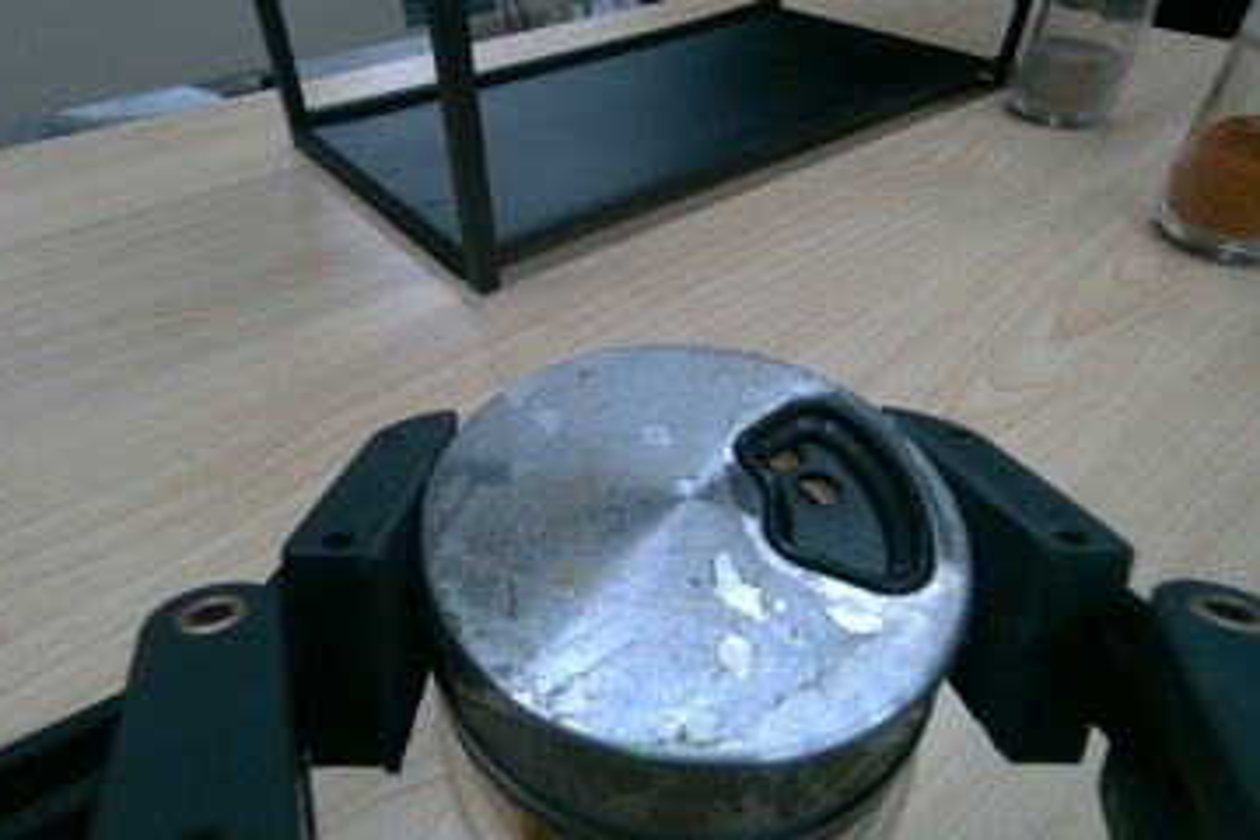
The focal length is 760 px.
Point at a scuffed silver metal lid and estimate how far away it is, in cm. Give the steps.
Location: (687, 540)
Edges: (425, 564), (967, 556)
Span in the image = √((967 − 425)² + (564 − 556)²) = 542 px
Actual span ≈ 5.3 cm
Distance = focal length × actual span / span in the image = 760 × 5.3 / 542 = 7.4 cm
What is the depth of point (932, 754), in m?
0.172
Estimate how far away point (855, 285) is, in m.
0.317
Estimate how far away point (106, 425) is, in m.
0.251
